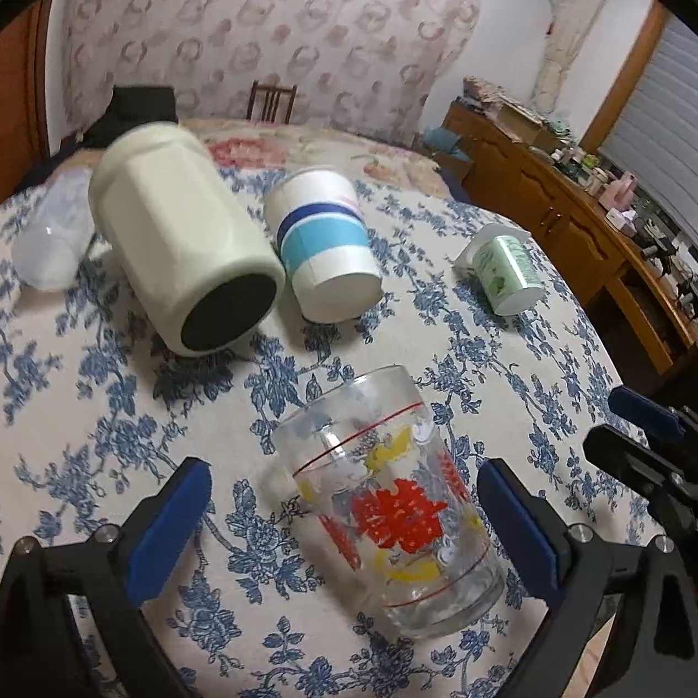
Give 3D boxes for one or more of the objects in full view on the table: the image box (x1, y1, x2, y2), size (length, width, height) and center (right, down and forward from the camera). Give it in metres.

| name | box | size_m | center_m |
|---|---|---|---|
| clear floral drinking glass | [273, 366, 504, 637] | [0.103, 0.049, 0.064] | [0.016, 0.069, 0.121] |

